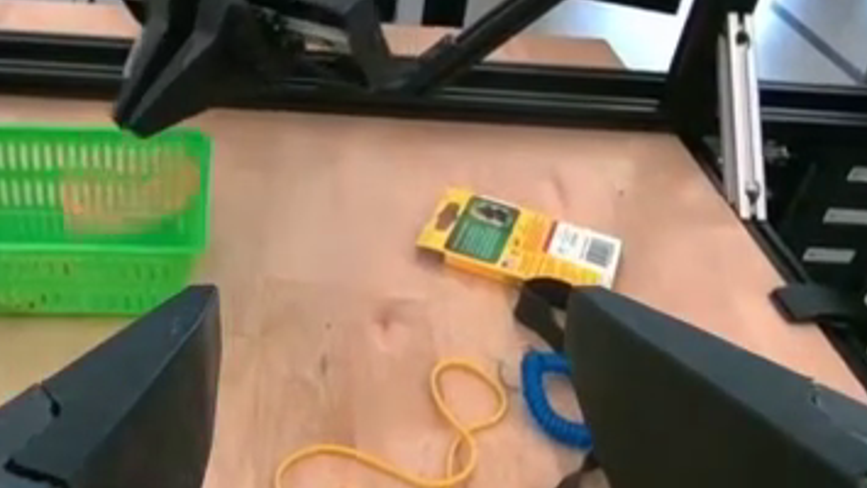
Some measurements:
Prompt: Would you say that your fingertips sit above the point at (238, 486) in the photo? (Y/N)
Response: Y

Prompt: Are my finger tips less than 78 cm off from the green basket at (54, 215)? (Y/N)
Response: Y

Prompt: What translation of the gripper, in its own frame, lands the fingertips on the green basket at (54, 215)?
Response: left 17.7 cm, down 13.4 cm, forward 35.0 cm

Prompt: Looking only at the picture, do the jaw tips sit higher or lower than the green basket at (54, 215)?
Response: lower

